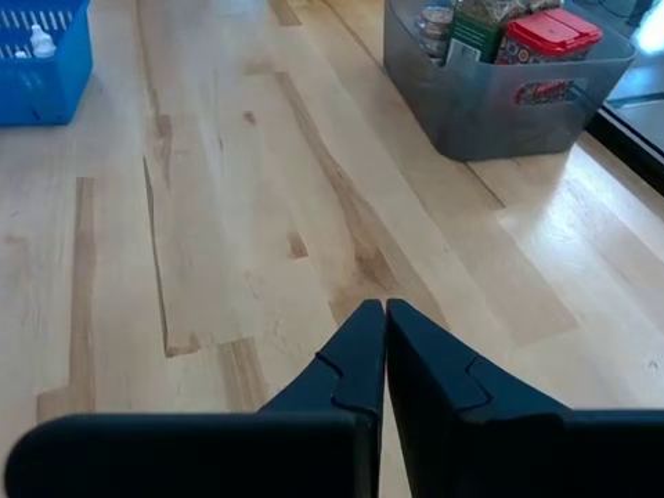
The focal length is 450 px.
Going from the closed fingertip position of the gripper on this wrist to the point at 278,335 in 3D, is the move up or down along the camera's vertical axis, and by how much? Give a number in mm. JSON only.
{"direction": "down", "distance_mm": 28}

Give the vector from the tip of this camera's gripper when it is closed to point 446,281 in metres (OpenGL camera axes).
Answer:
(0.053, -0.002, -0.158)

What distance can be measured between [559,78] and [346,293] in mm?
204

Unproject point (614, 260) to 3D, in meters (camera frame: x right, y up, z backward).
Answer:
(0.184, -0.008, -0.283)

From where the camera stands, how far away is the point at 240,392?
0.218 meters

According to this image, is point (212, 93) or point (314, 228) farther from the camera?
point (212, 93)

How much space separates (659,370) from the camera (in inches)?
9.14

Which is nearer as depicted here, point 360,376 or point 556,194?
point 360,376

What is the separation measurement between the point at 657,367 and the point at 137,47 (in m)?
0.490

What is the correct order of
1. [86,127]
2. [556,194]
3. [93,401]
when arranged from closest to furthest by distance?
[93,401], [556,194], [86,127]

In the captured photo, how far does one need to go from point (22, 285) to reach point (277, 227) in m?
0.144

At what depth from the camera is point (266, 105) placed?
15.06 inches

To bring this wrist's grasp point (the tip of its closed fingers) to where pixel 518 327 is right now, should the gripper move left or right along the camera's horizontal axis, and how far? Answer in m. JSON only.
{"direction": "right", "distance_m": 0.089}

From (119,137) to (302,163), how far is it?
0.459ft

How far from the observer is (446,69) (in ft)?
1.011

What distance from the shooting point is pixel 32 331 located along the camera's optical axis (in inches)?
9.26

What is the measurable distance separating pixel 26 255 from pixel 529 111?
33.6 cm

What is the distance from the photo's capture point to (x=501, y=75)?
284 mm

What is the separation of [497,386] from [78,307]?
242 millimetres

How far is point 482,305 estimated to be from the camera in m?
0.257

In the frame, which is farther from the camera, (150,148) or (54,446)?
(150,148)

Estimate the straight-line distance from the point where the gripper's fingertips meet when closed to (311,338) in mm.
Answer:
136

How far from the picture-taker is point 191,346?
0.765ft

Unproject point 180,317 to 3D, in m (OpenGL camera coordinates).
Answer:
(-0.081, -0.037, -0.244)

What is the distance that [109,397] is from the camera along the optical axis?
21.4 cm

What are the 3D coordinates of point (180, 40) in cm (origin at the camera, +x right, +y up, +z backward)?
(-15.1, 20.8, -45.2)

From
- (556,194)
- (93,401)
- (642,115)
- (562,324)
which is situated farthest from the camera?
(642,115)
